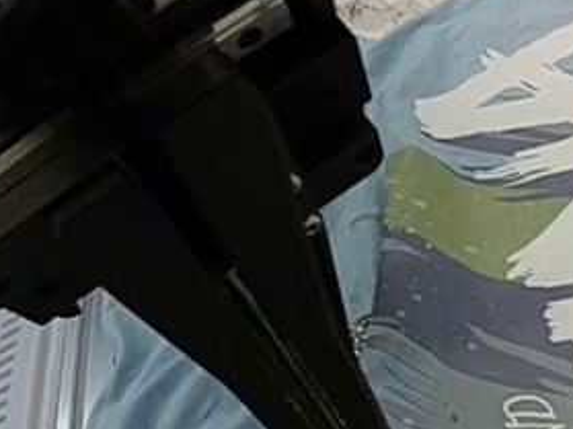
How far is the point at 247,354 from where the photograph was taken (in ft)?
0.402

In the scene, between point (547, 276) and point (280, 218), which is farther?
point (547, 276)

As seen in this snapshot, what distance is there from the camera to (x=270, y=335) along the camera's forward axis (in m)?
0.125

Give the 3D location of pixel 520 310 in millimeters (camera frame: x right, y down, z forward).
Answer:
(83, 35, 242)

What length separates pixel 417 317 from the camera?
0.260 metres

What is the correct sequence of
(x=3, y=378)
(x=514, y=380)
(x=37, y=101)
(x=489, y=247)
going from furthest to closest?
1. (x=3, y=378)
2. (x=489, y=247)
3. (x=514, y=380)
4. (x=37, y=101)

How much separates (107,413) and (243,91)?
0.688 ft

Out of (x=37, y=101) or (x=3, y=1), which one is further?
(x=37, y=101)

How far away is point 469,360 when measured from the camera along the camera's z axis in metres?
0.238

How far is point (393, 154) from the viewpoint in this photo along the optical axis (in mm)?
314

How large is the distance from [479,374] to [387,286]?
0.058 m

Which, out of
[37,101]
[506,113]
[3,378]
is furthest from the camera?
[3,378]

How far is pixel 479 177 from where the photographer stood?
0.292m

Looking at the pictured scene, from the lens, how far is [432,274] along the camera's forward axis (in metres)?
0.269

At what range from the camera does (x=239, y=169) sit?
0.126 m

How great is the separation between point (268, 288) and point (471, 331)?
0.144 m

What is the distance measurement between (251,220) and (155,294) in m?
0.022

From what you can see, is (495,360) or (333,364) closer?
(333,364)

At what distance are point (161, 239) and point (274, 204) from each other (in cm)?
2.1

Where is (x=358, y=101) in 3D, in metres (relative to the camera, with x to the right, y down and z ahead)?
(0.017, -0.027, 0.169)

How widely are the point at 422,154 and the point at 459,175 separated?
21mm

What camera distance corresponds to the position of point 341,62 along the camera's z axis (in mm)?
156

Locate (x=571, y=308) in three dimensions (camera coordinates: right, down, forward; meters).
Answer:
(0.099, 0.033, 0.231)
